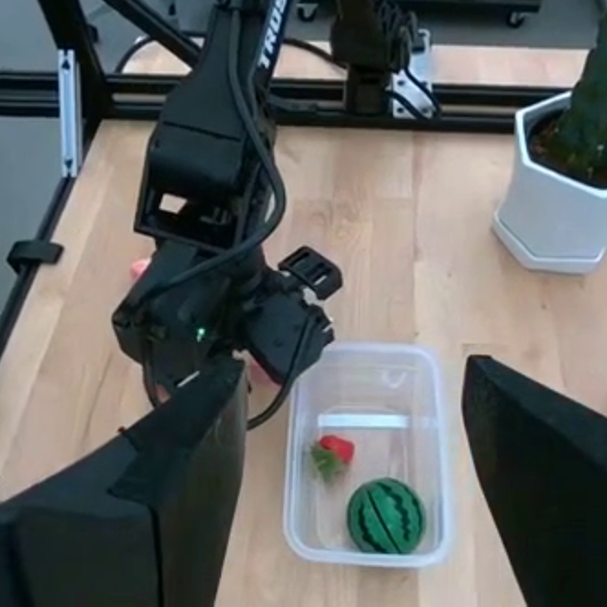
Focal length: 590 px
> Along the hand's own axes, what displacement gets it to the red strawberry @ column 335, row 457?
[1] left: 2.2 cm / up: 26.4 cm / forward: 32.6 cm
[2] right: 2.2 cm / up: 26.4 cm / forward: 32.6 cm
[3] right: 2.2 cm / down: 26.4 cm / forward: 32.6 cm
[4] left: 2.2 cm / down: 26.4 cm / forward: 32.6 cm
3
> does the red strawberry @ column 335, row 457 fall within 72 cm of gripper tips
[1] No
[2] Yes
2
